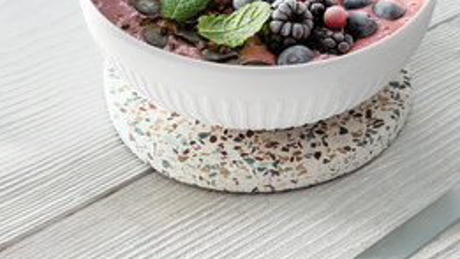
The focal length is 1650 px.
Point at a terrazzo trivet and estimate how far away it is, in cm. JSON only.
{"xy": [254, 147], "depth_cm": 73.9}
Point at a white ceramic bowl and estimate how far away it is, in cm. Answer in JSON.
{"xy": [233, 80], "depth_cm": 68.6}
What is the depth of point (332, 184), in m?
0.739
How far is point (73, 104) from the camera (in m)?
0.785
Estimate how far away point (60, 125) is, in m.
0.772
